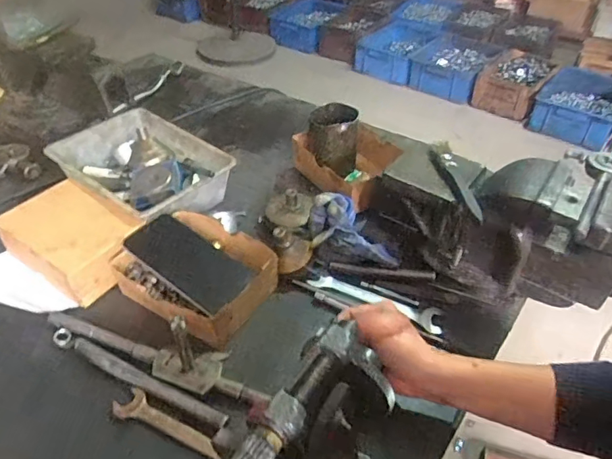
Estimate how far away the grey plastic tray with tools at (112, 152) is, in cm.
74.5
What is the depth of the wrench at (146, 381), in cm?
52.5
